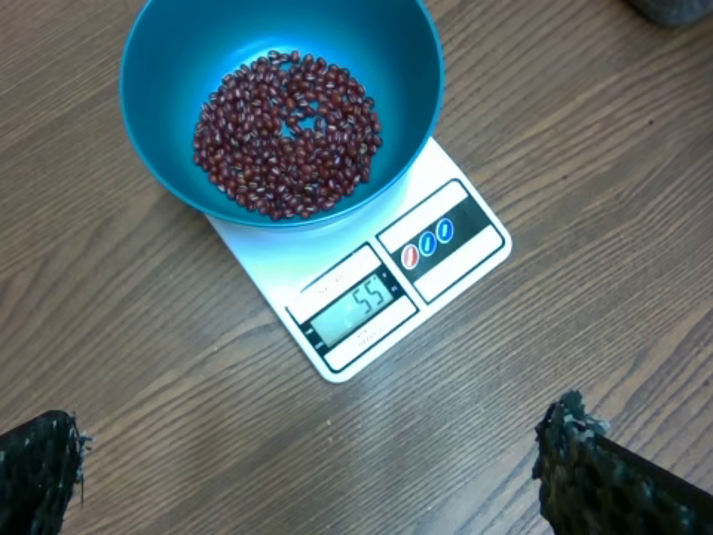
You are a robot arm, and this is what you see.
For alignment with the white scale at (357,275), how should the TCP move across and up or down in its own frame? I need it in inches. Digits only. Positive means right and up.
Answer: (1, -3)
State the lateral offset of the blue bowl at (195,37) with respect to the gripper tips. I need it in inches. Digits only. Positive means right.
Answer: -3
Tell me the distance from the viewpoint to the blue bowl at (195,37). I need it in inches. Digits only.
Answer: 11
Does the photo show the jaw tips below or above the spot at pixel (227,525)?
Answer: above
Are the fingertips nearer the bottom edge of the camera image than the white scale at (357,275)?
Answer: yes
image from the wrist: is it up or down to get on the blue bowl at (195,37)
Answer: up
